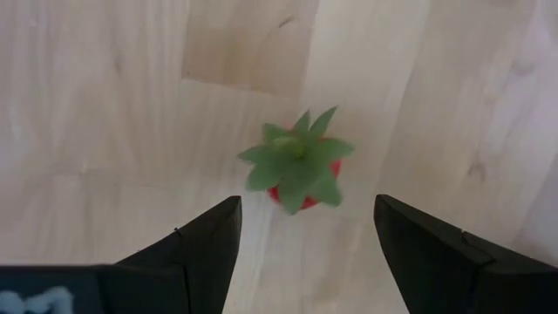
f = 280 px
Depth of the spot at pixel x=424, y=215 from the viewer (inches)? about 3.3 inches
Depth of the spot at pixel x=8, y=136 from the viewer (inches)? about 4.2 inches
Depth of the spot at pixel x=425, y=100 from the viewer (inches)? about 5.0 inches
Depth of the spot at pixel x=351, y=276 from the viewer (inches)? about 5.9 inches
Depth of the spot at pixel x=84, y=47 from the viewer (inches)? about 4.0 inches
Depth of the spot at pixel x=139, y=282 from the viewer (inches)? about 1.7 inches
